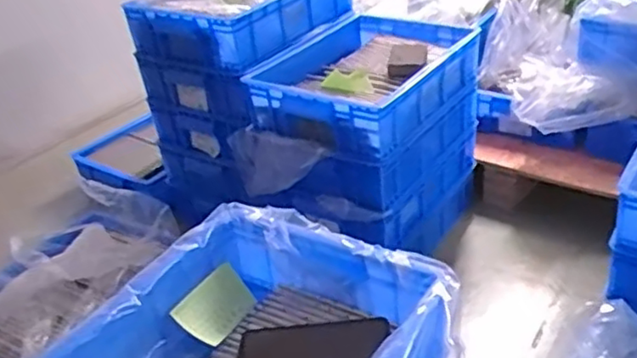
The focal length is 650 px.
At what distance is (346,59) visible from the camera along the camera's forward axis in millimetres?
1380

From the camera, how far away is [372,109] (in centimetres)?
105.0

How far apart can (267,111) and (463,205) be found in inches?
19.98

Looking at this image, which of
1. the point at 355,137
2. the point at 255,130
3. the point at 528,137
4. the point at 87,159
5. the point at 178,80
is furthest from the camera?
the point at 87,159

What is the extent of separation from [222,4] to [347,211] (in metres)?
0.510

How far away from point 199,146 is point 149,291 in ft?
2.261

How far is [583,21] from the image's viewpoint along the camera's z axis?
1.356 m

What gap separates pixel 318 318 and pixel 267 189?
53.3 cm

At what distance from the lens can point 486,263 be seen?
1344mm

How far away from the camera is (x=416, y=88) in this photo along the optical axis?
115.2 centimetres

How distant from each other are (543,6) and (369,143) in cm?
91.5

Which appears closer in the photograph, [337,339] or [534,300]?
[337,339]

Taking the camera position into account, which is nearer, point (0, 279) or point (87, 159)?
point (0, 279)

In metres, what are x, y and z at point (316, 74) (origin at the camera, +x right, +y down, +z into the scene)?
(-0.004, -0.221, 1.360)

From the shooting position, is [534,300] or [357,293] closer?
[357,293]

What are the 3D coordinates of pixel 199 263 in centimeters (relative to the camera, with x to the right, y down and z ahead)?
(-14.0, 9.9, 77.2)

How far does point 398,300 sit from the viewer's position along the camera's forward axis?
705 mm

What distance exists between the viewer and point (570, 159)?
140.1cm

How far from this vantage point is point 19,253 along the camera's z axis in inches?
52.97

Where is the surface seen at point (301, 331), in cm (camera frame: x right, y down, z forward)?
(-1.9, 16.7, 71.3)

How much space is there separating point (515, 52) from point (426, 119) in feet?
1.946

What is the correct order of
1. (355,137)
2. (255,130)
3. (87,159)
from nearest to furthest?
(355,137)
(255,130)
(87,159)

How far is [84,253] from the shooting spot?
130.0 cm
